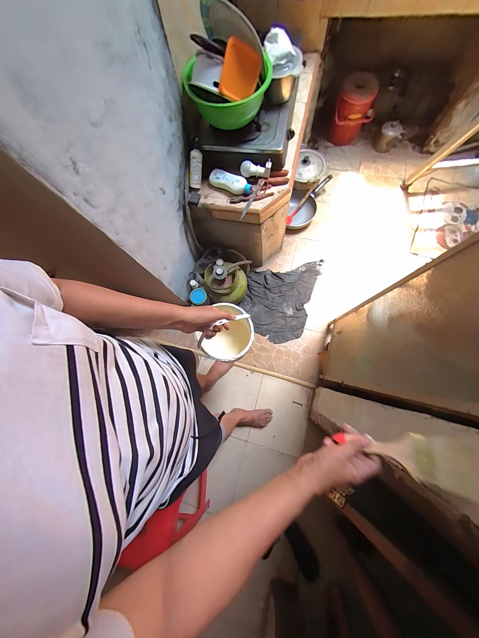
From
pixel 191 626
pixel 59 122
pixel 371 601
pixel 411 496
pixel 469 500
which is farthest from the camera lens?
pixel 371 601

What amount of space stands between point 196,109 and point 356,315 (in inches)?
41.73

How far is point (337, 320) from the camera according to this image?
115.7cm

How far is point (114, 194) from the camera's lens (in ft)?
2.101

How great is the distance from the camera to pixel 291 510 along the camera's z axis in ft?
1.053

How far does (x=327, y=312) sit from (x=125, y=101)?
4.248 feet

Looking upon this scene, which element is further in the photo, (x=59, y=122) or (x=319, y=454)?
(x=59, y=122)

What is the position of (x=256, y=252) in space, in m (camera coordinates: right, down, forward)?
(0.101, -0.393, 1.265)

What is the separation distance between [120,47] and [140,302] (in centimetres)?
69.1

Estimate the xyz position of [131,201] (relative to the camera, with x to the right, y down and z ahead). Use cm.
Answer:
(-35.0, -38.2, 69.5)

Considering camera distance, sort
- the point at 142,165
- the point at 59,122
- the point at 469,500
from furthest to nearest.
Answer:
the point at 142,165, the point at 59,122, the point at 469,500

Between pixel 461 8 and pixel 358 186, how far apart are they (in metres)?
0.799

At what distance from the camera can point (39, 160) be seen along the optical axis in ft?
1.476

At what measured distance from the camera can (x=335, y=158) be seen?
1690 mm

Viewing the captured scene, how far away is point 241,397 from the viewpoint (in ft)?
4.175

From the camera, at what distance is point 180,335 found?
139.1 centimetres

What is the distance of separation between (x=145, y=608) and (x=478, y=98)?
253.1 cm

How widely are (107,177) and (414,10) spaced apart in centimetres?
178.1

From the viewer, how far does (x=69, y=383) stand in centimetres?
20.7

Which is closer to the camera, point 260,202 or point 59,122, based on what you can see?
point 59,122

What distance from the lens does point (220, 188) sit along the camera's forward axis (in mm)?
977

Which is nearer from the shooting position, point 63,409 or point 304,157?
point 63,409

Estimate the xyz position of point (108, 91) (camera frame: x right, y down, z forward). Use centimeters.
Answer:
(-33.9, -59.1, 55.7)
